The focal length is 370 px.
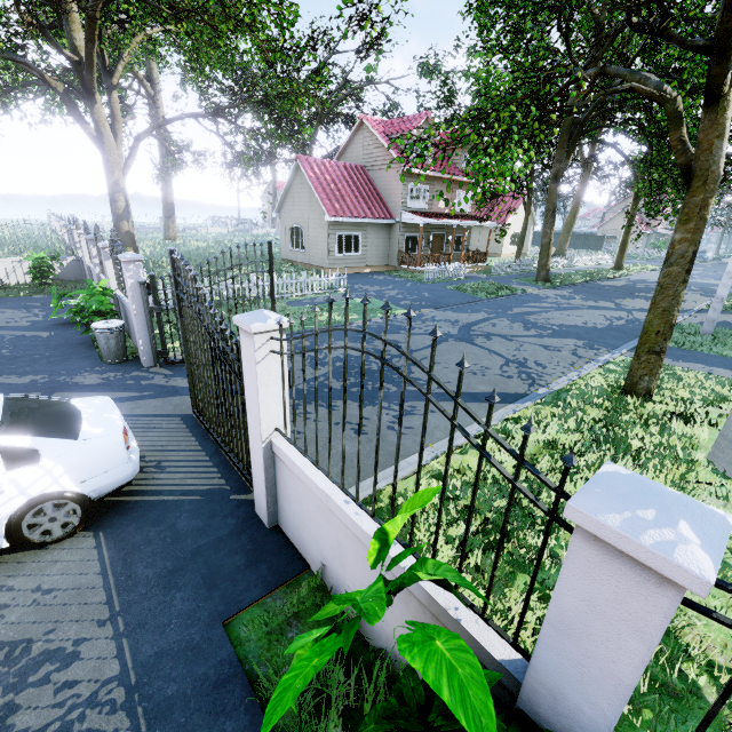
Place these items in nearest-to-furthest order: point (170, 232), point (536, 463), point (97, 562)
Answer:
point (97, 562) < point (536, 463) < point (170, 232)

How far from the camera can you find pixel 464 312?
50.9 feet

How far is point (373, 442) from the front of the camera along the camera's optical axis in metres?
6.25

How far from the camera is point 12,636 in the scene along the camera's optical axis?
320cm

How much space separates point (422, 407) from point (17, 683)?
6238 millimetres

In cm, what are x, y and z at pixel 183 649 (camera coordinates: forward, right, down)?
(317, -158, 245)

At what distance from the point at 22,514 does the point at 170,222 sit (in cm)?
3688

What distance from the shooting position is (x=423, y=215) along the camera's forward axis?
23.2 meters

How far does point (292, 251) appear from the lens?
25297mm

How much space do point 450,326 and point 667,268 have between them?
268 inches

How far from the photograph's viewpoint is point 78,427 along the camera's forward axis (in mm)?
4375

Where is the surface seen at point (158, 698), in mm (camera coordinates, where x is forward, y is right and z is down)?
(2840, -1611, 2578)

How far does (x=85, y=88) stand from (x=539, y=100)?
991 inches

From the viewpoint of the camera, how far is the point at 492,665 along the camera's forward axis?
2113 millimetres

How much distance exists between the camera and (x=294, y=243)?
2491cm

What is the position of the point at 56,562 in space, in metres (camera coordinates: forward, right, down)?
(3.88, -3.28, 2.08)

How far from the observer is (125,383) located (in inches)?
310

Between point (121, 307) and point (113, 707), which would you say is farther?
point (121, 307)

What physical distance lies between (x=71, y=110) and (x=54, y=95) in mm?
26243

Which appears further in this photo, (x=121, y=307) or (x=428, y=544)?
(x=121, y=307)

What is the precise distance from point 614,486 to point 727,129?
8487mm

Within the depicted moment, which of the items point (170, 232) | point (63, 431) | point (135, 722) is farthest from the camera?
point (170, 232)

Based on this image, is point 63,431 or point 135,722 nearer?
point 135,722
